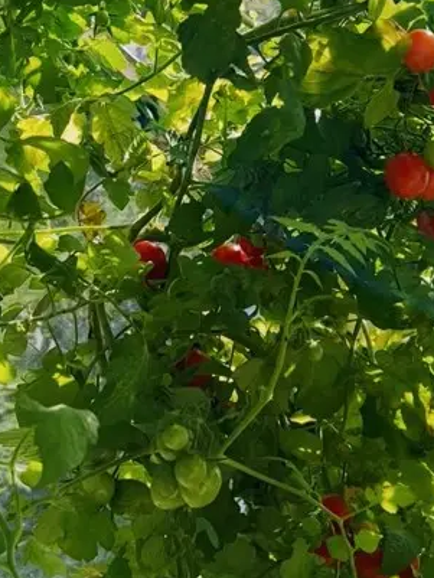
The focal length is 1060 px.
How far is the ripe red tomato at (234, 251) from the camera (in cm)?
79.9
